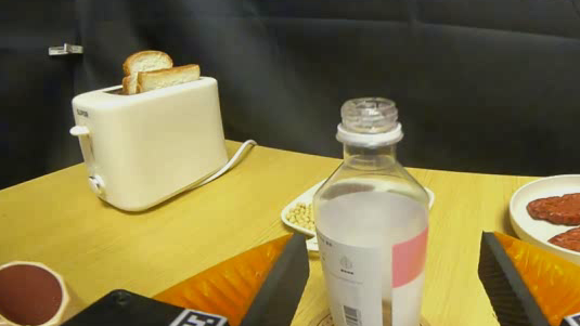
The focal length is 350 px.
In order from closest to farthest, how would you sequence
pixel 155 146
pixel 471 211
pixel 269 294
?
pixel 269 294 → pixel 471 211 → pixel 155 146

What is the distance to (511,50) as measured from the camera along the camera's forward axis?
46.5cm

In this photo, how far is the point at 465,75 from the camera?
52.2 cm

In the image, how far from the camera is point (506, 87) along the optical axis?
495mm

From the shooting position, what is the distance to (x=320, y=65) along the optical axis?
647mm

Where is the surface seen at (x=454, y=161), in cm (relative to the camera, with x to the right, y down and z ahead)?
(29.5, 0.5, 59.7)

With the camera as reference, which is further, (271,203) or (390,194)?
(271,203)

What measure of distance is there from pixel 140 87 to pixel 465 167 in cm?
55.6

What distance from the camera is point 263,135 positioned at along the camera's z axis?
0.779 m

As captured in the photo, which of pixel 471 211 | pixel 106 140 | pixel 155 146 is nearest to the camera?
pixel 471 211

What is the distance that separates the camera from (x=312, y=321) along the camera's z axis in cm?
23.7

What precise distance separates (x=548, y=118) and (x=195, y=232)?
57.4 cm

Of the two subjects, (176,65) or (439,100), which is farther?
(176,65)

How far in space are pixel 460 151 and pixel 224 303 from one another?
58.1cm

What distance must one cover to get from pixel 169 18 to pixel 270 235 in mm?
701

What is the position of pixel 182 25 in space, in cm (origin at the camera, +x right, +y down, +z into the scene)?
(-28.1, -35.5, 78.0)

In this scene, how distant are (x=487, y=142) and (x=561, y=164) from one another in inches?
5.94

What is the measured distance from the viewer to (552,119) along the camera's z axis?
1.564 ft

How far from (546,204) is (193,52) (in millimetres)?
783

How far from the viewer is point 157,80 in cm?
45.8

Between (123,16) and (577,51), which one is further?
(123,16)

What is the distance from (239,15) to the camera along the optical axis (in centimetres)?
69.2

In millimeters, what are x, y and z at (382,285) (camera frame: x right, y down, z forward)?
(38, 68, 156)
